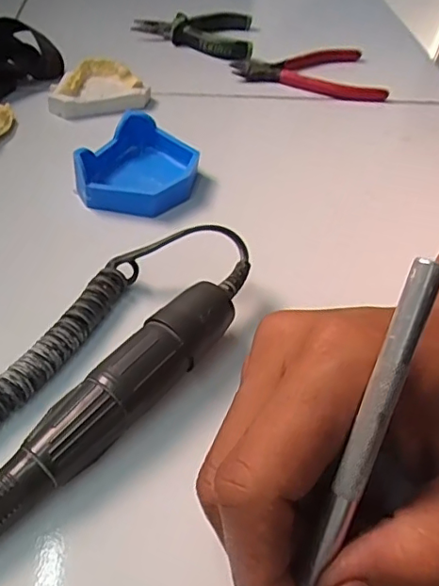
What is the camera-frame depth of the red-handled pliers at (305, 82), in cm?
49.8
